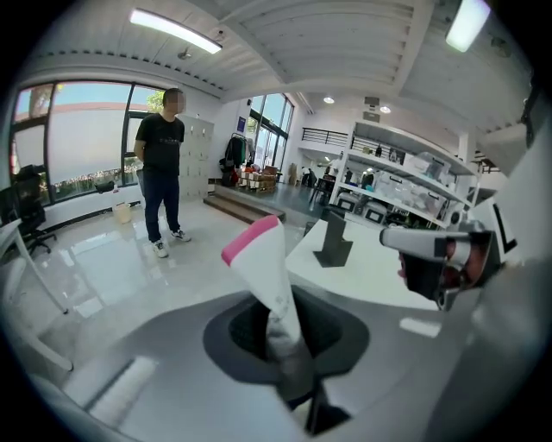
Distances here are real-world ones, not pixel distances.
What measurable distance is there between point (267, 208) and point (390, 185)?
80.48 inches

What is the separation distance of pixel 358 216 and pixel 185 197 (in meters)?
3.336

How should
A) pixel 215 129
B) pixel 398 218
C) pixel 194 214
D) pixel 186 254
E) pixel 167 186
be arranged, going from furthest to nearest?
pixel 215 129
pixel 194 214
pixel 398 218
pixel 186 254
pixel 167 186

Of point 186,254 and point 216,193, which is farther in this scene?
point 216,193

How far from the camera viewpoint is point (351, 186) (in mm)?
1459

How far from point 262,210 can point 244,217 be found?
0.383 meters

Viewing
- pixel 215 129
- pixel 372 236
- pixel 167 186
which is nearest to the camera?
pixel 372 236

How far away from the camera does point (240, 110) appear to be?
3130 mm

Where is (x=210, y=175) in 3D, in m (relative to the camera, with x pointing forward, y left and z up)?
(3.262, 1.925, 1.240)

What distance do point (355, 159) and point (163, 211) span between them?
3.314 metres

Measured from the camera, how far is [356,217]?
1564 millimetres

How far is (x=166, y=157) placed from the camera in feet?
2.940

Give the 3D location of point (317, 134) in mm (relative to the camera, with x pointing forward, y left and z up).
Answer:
(6527, -2167, 4951)

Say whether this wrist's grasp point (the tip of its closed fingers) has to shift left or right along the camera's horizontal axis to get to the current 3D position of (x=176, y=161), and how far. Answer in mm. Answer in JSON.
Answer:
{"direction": "left", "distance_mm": 1024}

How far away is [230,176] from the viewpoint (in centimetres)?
338.1

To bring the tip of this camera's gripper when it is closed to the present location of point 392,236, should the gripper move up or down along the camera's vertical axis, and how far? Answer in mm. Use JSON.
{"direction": "up", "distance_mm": 34}

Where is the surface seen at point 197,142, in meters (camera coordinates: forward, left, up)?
(2.252, 1.750, 1.668)

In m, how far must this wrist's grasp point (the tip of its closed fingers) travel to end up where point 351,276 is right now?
0.347

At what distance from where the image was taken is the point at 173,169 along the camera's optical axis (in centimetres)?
101.3

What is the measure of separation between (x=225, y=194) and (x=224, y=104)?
99.98 inches

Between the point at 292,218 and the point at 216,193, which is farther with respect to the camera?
the point at 216,193

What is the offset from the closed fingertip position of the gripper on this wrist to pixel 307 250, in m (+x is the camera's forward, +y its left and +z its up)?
(0.340, -0.089, -0.056)

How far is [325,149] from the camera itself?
657.6cm

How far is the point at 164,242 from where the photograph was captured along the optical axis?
1.273 m

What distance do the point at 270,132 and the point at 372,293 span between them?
20.937 ft

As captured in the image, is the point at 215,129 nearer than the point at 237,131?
Yes

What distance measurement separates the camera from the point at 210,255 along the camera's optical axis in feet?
4.307
